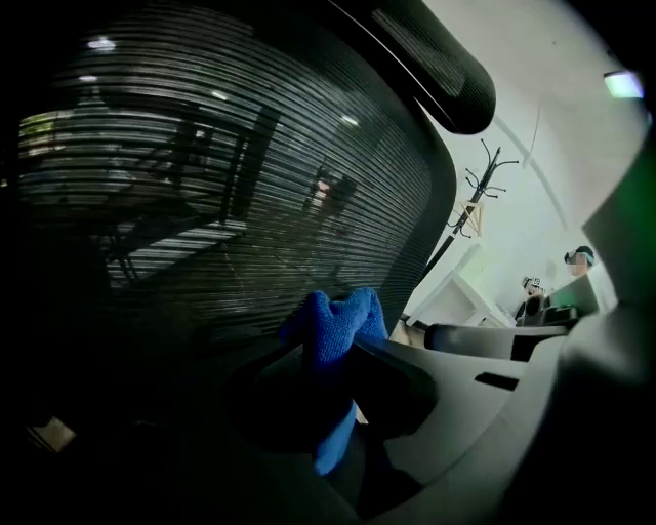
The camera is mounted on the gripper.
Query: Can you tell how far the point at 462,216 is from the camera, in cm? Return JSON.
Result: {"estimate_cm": 83.4}
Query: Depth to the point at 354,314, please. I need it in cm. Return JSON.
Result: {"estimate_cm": 9.5}
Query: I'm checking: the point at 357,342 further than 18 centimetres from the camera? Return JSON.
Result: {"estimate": false}
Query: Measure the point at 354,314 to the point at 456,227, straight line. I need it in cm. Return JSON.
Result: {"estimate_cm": 122.1}
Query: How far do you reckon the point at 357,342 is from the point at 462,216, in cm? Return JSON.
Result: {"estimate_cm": 123.9}
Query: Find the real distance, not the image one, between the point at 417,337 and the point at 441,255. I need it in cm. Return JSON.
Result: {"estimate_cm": 92.8}
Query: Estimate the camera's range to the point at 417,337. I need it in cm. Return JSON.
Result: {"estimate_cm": 136.3}
